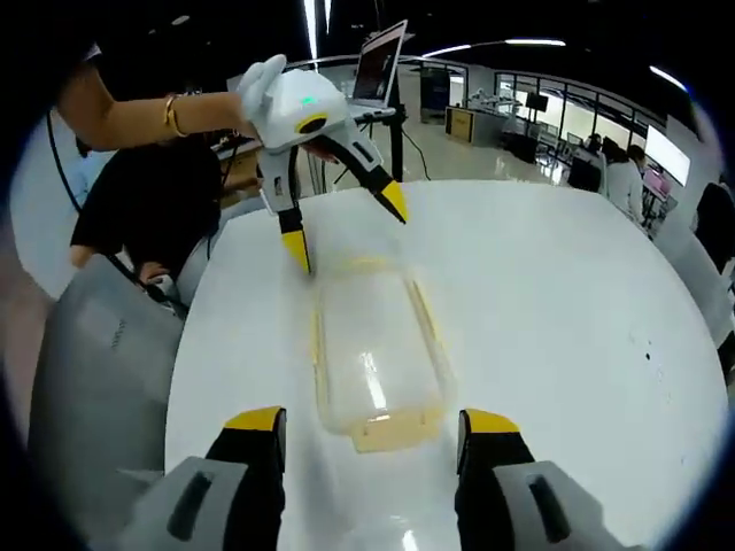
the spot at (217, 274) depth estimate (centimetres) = 30.2
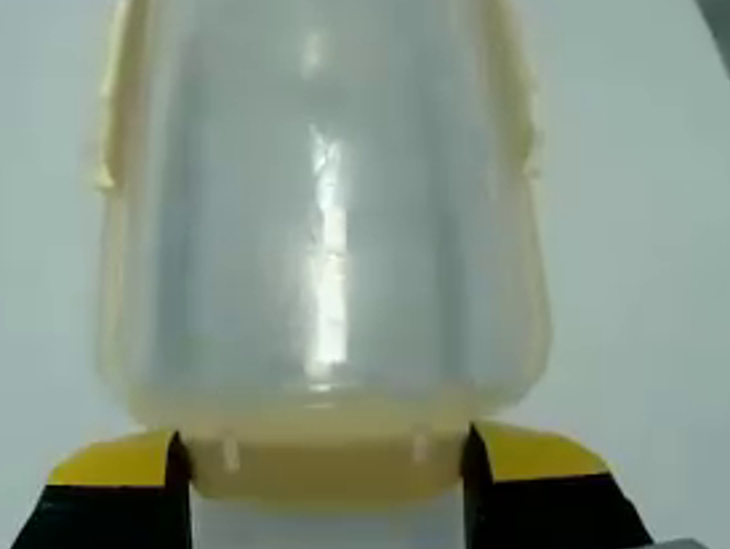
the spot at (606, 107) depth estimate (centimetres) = 23.9
